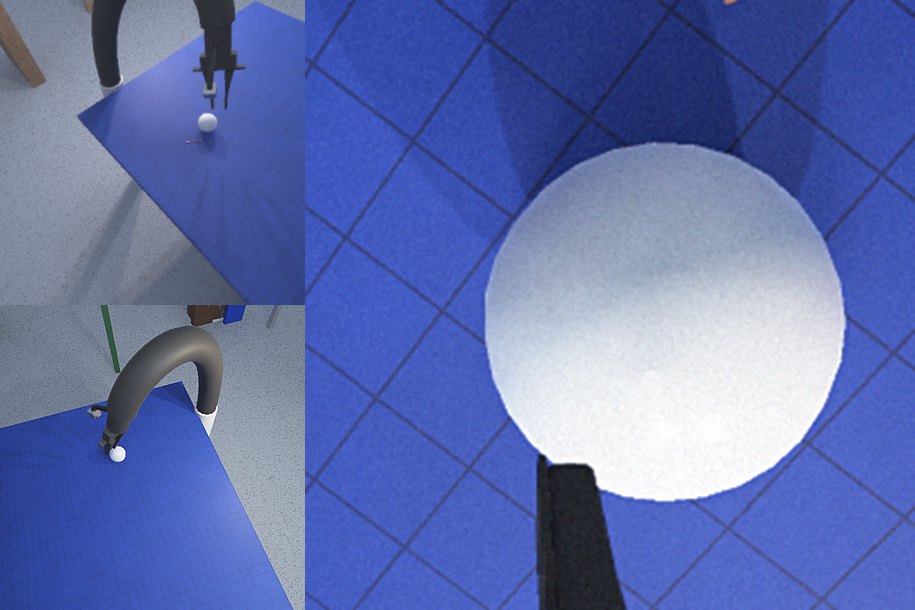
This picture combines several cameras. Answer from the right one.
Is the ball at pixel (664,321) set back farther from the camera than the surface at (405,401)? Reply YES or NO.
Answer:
NO
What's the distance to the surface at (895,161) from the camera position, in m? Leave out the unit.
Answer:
0.202
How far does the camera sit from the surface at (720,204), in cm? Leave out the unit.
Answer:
16.2
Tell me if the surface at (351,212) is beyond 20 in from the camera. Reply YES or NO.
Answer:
NO
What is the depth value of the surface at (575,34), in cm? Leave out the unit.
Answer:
20.0
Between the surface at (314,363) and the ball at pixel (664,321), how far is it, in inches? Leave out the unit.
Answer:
3.7
